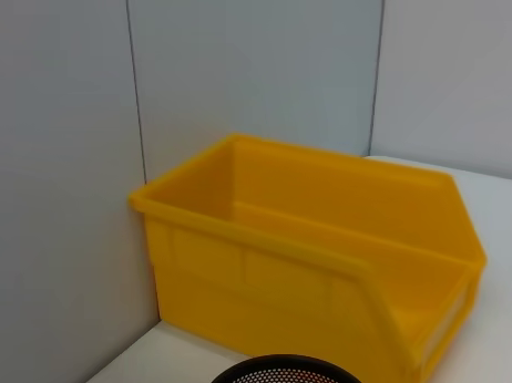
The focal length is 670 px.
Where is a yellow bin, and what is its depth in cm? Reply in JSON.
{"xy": [344, 260], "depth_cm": 39.3}
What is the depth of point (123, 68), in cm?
44.0
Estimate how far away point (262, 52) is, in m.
0.57
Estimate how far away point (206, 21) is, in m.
0.50
